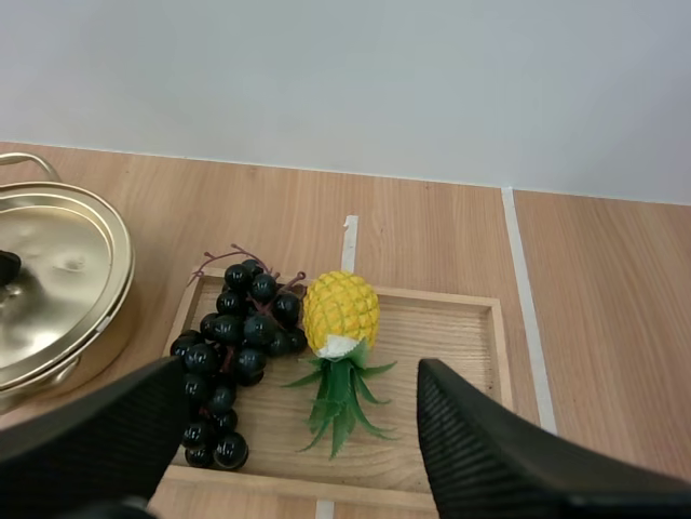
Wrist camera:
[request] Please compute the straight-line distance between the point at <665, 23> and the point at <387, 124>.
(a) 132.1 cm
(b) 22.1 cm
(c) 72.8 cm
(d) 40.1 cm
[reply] (b) 22.1 cm
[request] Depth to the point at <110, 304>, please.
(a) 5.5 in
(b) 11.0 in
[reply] (b) 11.0 in
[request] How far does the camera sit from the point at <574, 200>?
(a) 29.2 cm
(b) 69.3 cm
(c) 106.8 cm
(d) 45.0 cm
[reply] (d) 45.0 cm
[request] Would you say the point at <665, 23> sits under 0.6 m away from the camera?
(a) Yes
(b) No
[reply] (a) Yes
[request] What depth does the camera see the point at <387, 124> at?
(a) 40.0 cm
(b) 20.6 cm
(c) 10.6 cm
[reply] (a) 40.0 cm
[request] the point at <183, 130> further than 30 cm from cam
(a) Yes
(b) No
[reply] (a) Yes
